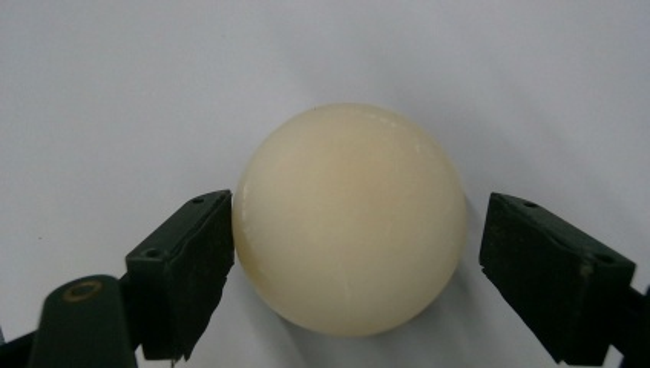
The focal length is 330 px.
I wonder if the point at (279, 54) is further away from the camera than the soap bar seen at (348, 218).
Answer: yes
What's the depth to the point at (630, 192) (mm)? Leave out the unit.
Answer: 120
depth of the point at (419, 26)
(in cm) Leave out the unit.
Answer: 14.1
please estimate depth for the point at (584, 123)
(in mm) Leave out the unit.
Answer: 127
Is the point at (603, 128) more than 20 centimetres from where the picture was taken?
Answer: no
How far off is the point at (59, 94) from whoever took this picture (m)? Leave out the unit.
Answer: 0.143
